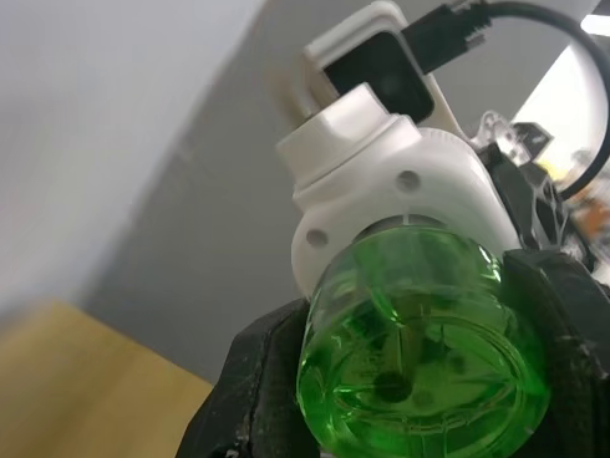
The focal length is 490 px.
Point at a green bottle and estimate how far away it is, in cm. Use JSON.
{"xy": [422, 387], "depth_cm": 9.0}
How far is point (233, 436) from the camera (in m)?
0.065
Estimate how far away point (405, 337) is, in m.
0.085
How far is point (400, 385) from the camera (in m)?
0.089
